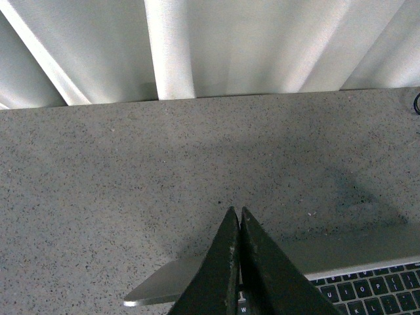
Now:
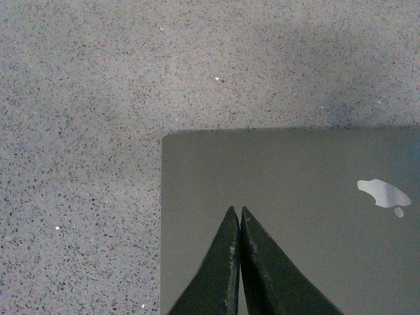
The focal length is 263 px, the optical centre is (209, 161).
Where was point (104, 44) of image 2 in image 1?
[119, 183]
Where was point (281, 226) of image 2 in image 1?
out of view
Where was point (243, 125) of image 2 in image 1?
hidden
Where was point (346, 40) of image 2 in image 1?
[324, 147]
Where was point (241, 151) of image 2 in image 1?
hidden
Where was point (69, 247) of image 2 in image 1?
out of view
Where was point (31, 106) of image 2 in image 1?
[64, 245]
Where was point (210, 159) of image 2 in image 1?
hidden
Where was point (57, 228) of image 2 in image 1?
out of view
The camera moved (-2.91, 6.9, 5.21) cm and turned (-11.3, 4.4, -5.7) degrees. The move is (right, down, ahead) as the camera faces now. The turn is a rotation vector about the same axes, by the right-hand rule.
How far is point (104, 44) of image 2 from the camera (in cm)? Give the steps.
Same point in image 1: (119, 183)
Lens distortion: small
With the camera's turn undone = (119, 183) rotated by (11.3, -4.4, 5.7) degrees = (96, 120)
Disparity in y = 120 - 44 = 76 px
Pixels from centre = 120 - 161 = -41 px
Depth = (focal length * move down - pixels from centre * move ahead) / disparity = (263 * 6.9 - (-41) * 5.21) / 76 = (1814.7 - (-213.61)) / 76 = 2028.31 / 76 = 26.7 cm
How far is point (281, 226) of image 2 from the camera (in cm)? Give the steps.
Same point in image 1: out of view, so can't triangulate
Estimated depth: about 23.2 cm
